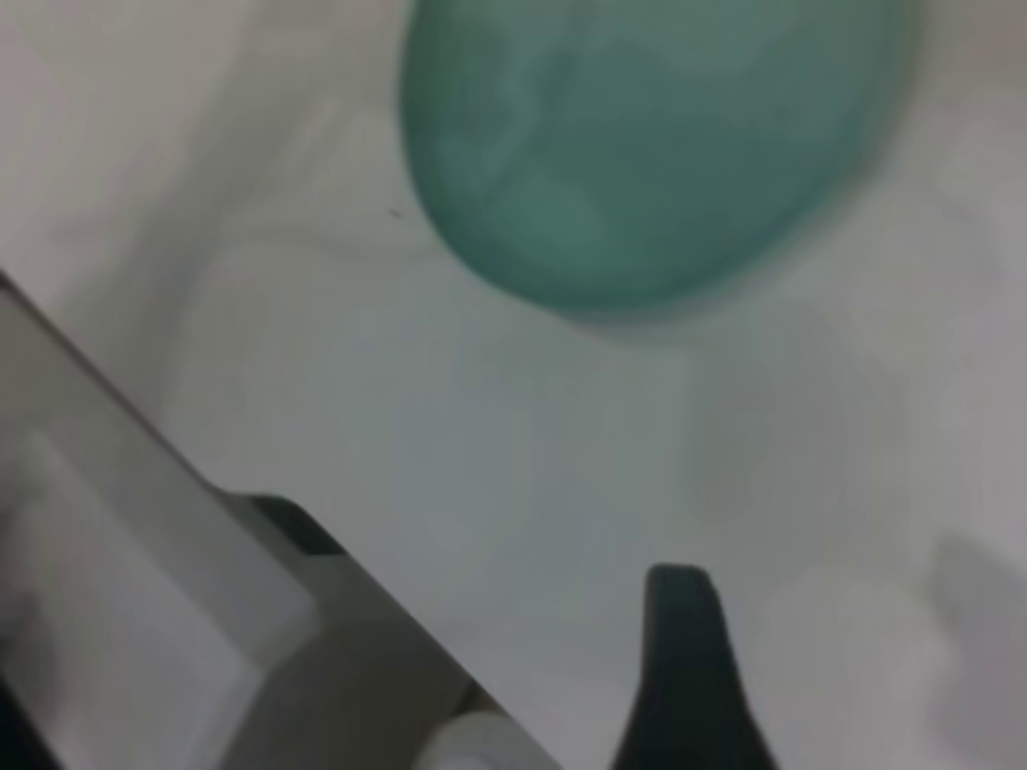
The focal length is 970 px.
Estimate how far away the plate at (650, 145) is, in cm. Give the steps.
Actual size ≈ 18.8 cm
Edge pixels: (406, 158), (873, 158)
Size in pixels = 873 - 406 = 467 px
Depth = focal length × actual size / size in pixels = 970 × 18.8 / 467 = 39.0 cm
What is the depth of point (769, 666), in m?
0.32
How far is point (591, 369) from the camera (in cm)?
36.8
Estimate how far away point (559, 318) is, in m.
0.38
